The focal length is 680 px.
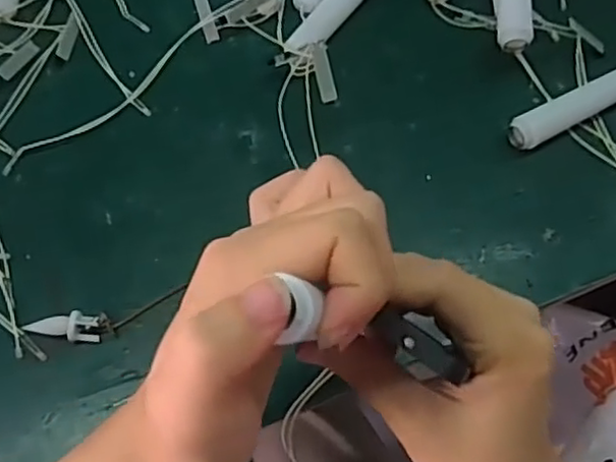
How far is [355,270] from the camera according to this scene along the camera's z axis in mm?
196

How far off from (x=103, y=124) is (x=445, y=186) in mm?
203

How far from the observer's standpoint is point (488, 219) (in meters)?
0.388

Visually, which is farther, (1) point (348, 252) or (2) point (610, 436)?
(2) point (610, 436)

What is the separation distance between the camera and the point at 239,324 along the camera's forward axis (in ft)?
0.570

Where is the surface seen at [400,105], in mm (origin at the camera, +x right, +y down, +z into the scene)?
(56, -76, 412)

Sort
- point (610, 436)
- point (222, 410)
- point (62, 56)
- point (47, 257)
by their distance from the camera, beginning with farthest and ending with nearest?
point (610, 436)
point (62, 56)
point (47, 257)
point (222, 410)

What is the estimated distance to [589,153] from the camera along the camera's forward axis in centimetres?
41.1

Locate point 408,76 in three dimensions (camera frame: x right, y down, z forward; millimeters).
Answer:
(61, -94, 419)

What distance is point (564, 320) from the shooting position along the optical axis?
0.809 metres

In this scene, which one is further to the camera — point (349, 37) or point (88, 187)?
point (349, 37)

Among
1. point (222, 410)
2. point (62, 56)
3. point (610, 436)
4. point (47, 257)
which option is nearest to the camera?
point (222, 410)

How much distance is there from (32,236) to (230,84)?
14.6 cm

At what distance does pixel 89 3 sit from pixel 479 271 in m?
0.289

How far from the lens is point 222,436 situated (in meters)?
0.194

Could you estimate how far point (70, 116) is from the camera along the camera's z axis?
39.4 cm

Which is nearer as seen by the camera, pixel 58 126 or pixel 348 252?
pixel 348 252

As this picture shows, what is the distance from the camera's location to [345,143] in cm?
40.1

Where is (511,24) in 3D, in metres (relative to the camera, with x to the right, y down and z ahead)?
(0.120, -0.122, 0.408)

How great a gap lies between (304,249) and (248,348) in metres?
0.037

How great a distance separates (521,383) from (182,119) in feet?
0.819

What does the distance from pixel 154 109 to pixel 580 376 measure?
0.567 metres

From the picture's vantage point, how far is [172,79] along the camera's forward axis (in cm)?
40.9
